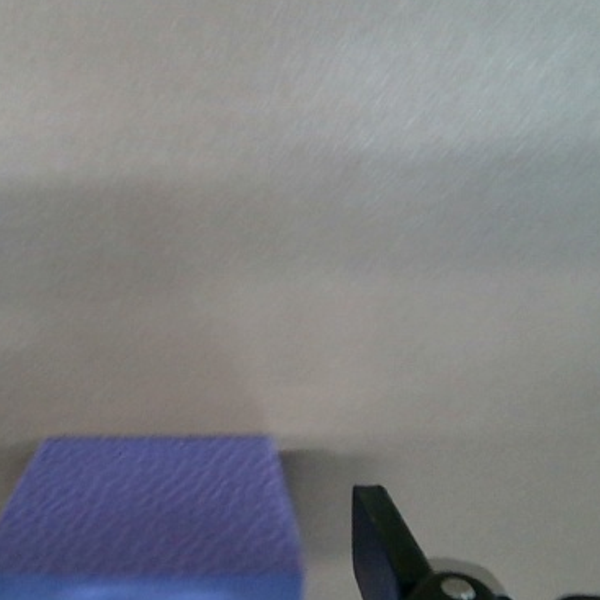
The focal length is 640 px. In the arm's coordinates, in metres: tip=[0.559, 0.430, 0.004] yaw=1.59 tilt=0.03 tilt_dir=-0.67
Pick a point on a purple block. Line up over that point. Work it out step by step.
Purple block: pixel (134, 550)
Going straight down, the gripper lands at: (166, 499)
Offset right in the image ≈ -0.003 m
Offset up in the image ≈ 0.010 m, ignoring height (the point only appears below the landing spot because of the viewpoint)
Image right, in the arm's axes = (cos(yaw), sin(yaw)) = (cos(1.59), sin(1.59)) = (-0.019, 1.000)
Image up, in the arm's axes = (-sin(yaw), cos(yaw)) = (-1.000, -0.019)
Move = offset right × image right + offset up × image up = -0.003 × (-0.019, 1.000) + 0.010 × (-1.000, -0.019) = (-0.010, -0.003) m
Target = tip + move = (0.559, 0.430) + (-0.010, -0.003) = (0.549, 0.427) m
Distance to move = √((-0.010)² + (-0.003)²) = 0.010 m
Lined up before moving (within 0.02 m)? 0.010 < 0.02, so yes
